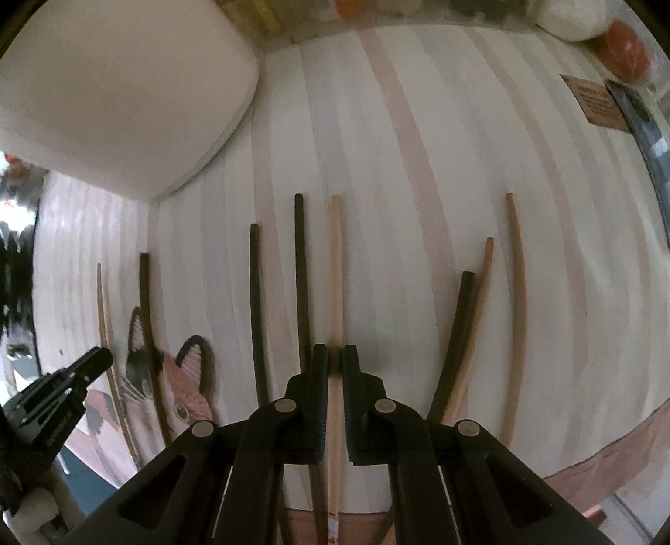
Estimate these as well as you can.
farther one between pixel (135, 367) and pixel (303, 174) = Pixel (135, 367).
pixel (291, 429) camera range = 0.069m.
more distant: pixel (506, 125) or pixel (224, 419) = Pixel (224, 419).
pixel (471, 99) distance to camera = 0.123m.
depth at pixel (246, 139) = 0.162m.
